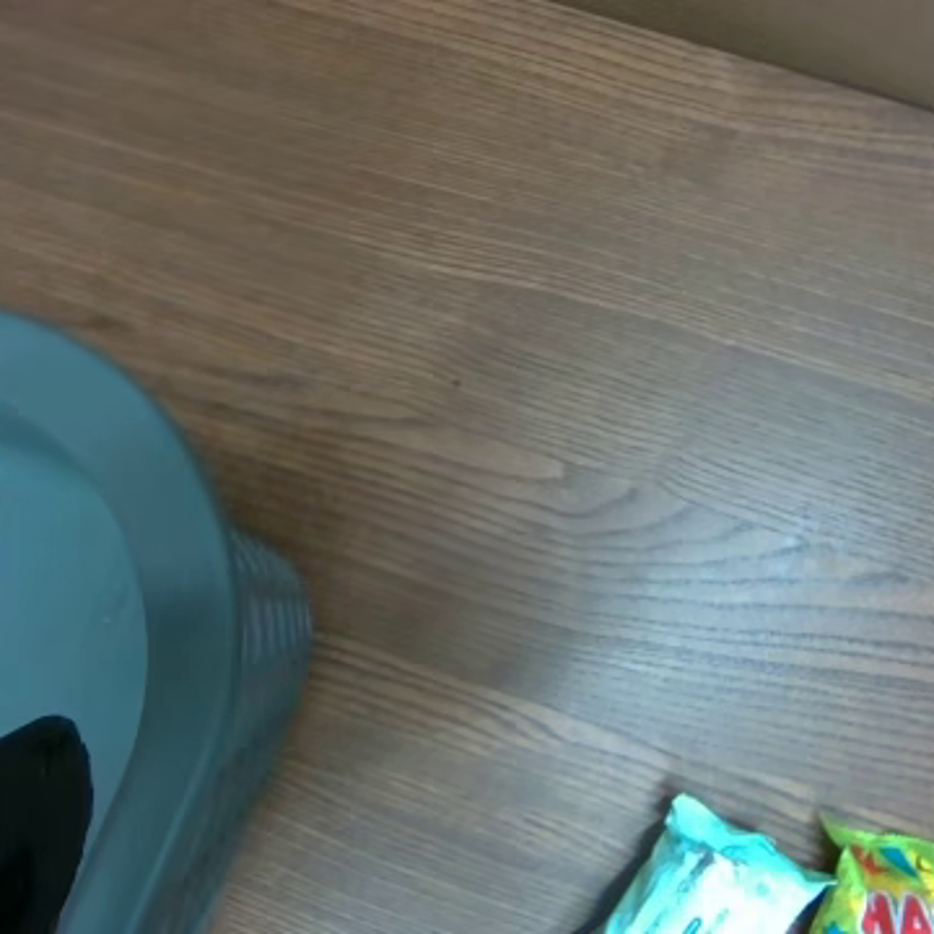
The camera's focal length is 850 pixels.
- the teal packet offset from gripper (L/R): 90 mm right
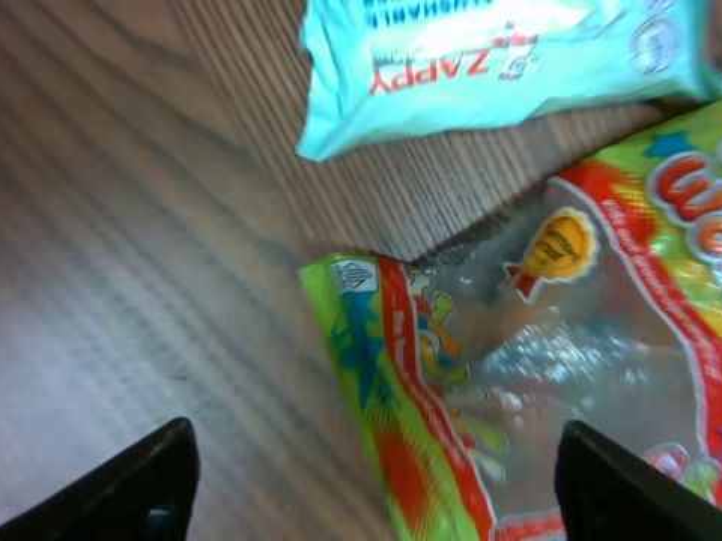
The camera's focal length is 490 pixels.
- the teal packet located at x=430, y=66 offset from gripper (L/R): 15 mm right
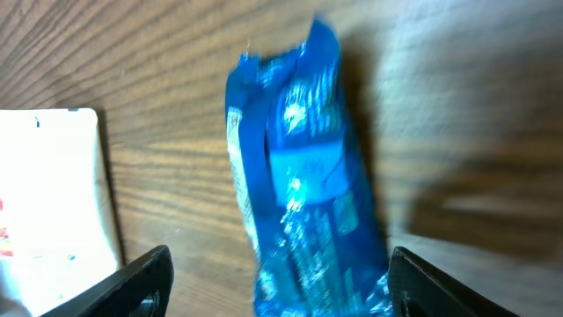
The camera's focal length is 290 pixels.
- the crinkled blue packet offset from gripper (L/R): 7 mm right
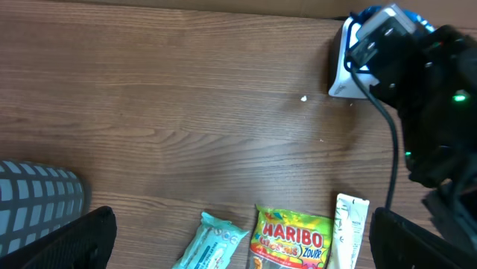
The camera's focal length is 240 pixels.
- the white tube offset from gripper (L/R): 188 mm right
